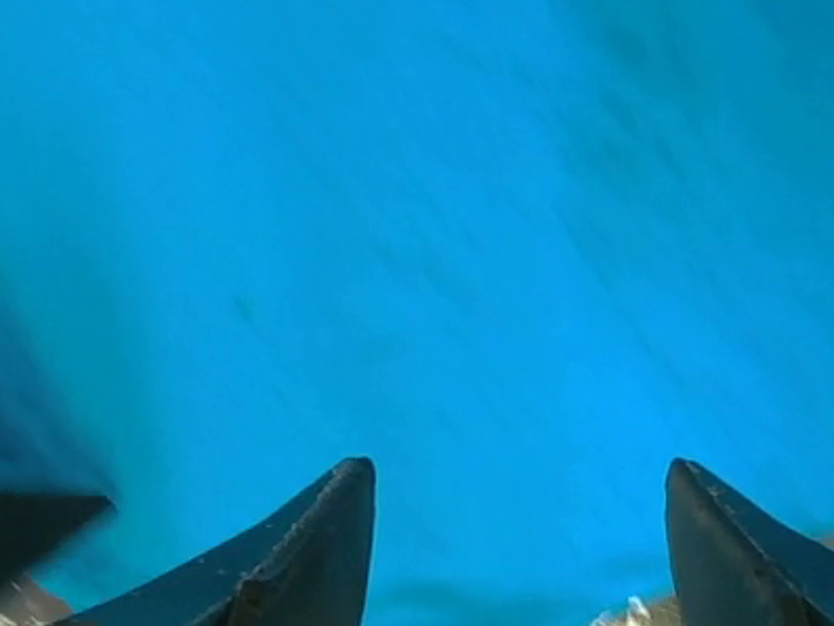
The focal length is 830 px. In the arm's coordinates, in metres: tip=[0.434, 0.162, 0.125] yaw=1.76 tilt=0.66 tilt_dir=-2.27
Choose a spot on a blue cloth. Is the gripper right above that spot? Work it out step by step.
Blue cloth: pixel (534, 181)
Spot straight below the gripper: (686, 310)
Offset right in the picture ≈ -0.048 m
Offset up in the picture ≈ 0.036 m
Picture right, in the arm's axes = (cos(yaw), sin(yaw)) = (cos(1.76), sin(1.76)) = (-0.188, 0.982)
Picture up, in the arm's axes = (-sin(yaw), cos(yaw)) = (-0.982, -0.188)
Move = offset right × picture right + offset up × picture up = -0.048 × (-0.188, 0.982) + 0.036 × (-0.982, -0.188) = (-0.026, -0.054) m
Target = tip + move = (0.434, 0.162) + (-0.026, -0.054) = (0.408, 0.108) m
Distance to move = √((-0.026)² + (-0.054)²) = 0.060 m
Lined up (within 0.02 m)? 0.060 ≥ 0.02, so no
